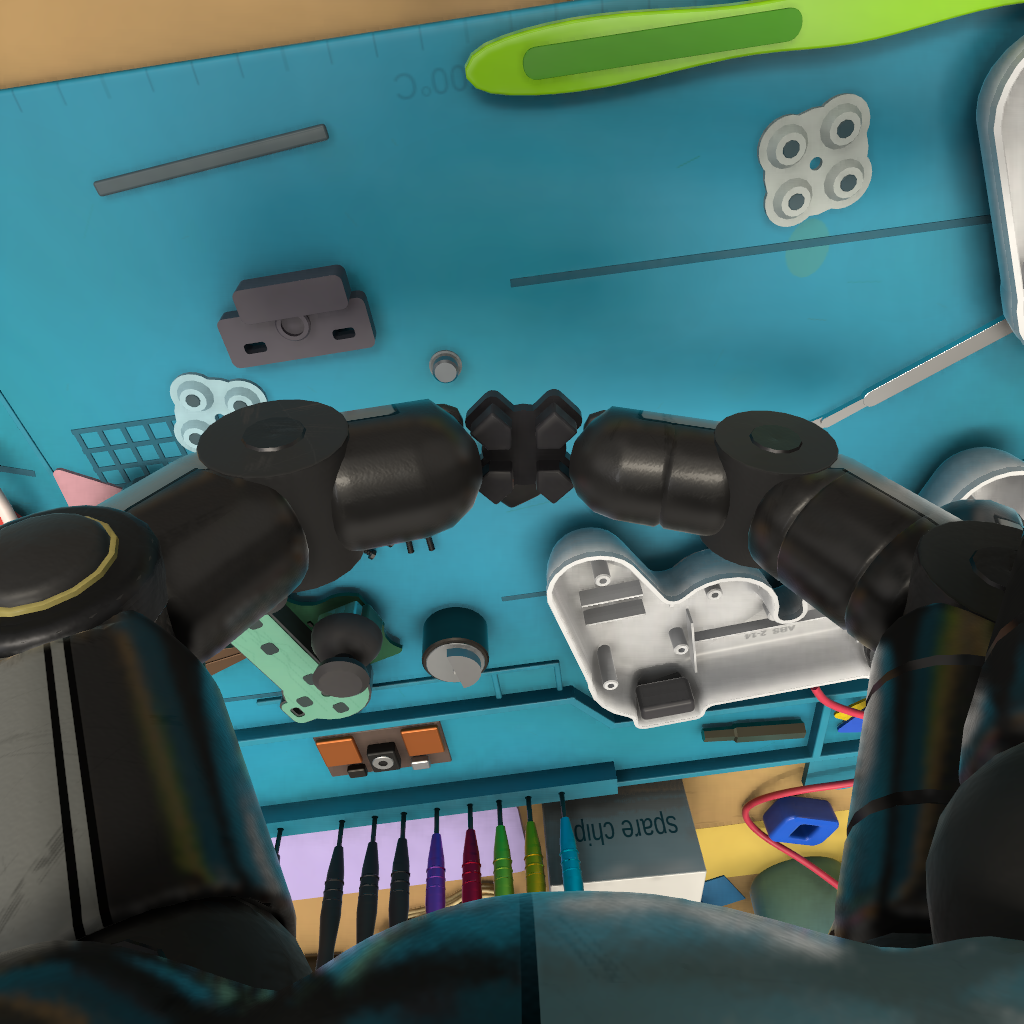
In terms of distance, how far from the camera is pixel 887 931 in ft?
0.230

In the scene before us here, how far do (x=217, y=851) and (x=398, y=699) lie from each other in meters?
0.232

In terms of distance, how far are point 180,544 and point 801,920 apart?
0.404m

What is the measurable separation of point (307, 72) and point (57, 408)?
11.7 centimetres

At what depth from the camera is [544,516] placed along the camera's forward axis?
0.244m

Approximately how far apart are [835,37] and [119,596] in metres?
0.178

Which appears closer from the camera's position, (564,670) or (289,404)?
(289,404)

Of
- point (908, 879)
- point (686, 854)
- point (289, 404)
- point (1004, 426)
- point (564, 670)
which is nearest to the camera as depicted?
point (908, 879)

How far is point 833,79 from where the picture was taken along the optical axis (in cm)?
16.9

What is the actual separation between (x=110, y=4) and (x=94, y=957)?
183mm

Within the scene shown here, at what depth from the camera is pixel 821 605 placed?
118 millimetres

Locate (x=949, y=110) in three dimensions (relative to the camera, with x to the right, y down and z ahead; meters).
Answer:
(0.104, -0.096, 0.175)

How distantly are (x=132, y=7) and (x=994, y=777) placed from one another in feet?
0.652

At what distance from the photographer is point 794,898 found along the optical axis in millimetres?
396

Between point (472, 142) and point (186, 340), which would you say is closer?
point (472, 142)

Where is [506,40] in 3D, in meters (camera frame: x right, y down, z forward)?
(-0.001, -0.100, 0.156)

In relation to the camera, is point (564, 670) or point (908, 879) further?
point (564, 670)

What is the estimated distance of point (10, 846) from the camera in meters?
0.067

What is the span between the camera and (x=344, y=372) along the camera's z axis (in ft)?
0.679

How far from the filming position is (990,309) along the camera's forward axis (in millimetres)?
208

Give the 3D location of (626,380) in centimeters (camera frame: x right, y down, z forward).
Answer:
(3.3, -3.8, 21.4)

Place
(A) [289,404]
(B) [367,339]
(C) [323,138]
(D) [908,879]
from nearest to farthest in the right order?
(D) [908,879] → (A) [289,404] → (C) [323,138] → (B) [367,339]

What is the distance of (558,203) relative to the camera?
18.2 cm
